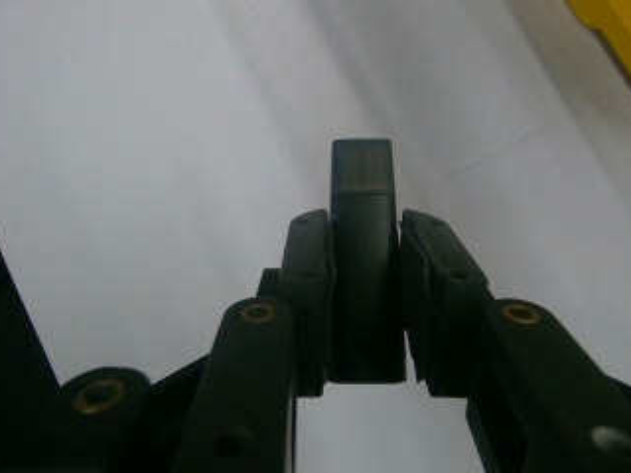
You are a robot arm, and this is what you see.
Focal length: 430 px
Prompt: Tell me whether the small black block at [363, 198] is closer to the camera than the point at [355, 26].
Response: yes

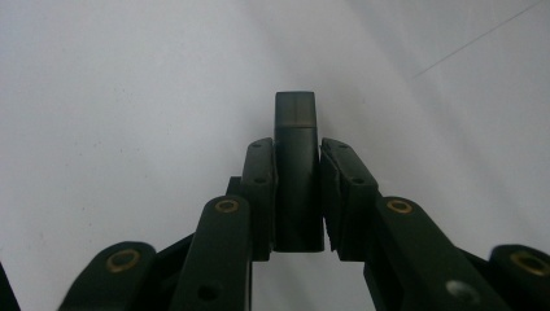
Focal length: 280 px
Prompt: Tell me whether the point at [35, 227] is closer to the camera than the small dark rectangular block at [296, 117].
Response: no

